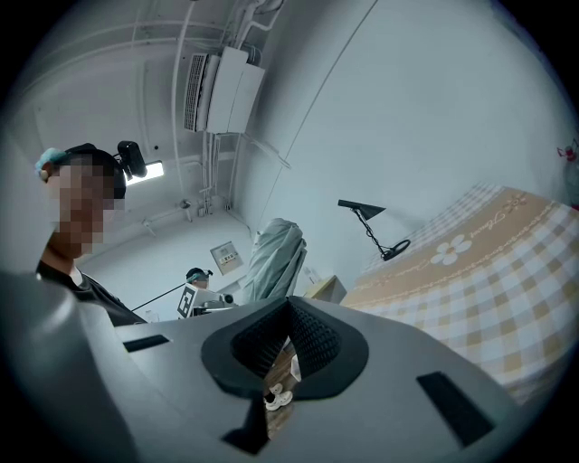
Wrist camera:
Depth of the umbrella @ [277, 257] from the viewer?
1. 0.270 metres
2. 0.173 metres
2
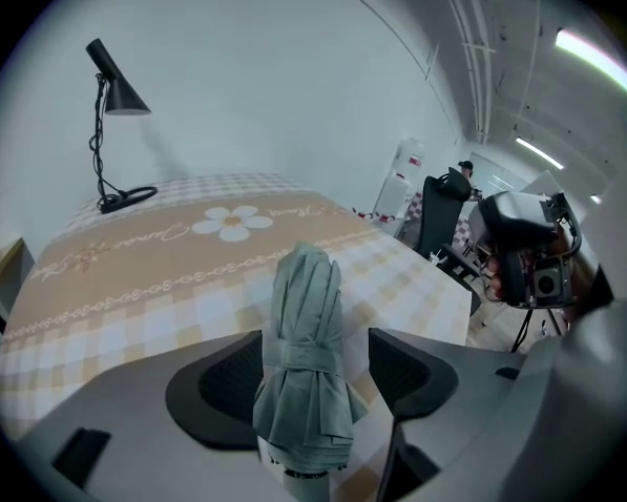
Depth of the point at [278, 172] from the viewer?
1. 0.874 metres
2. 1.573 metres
1
